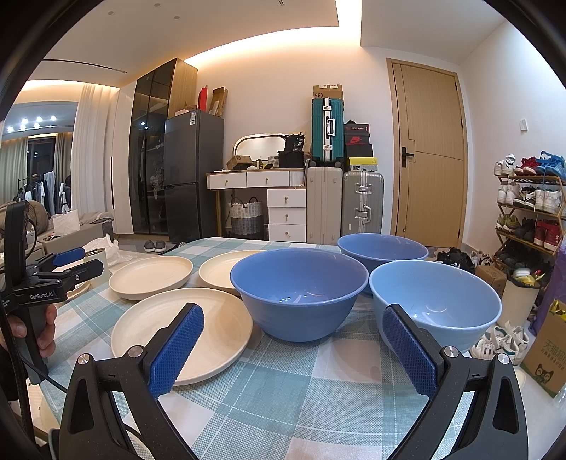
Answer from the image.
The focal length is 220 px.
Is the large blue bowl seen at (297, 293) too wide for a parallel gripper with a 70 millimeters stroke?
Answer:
yes
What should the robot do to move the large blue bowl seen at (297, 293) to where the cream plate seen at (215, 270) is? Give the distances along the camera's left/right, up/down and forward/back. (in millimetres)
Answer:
187 millimeters to the left, 19 millimeters up and 126 millimeters forward
